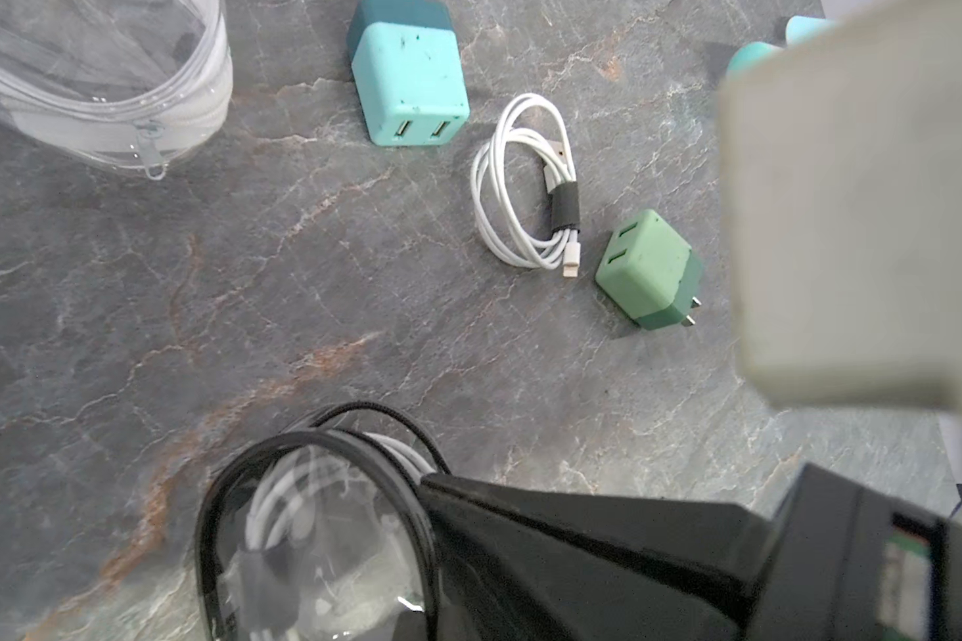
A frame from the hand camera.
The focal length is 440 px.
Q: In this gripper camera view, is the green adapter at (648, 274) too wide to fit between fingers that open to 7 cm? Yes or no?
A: no
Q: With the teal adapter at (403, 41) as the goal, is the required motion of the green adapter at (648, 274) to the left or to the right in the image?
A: left
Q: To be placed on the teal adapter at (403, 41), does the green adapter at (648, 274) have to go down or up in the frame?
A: up
